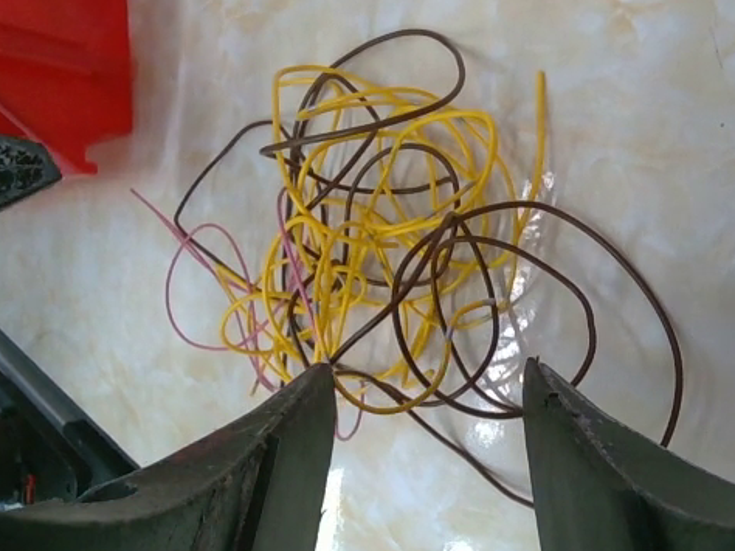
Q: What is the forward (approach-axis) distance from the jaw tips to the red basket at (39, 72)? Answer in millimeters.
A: 181 mm from the fingertips.
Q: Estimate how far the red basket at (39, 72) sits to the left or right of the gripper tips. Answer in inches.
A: About 7.3 in to the left.
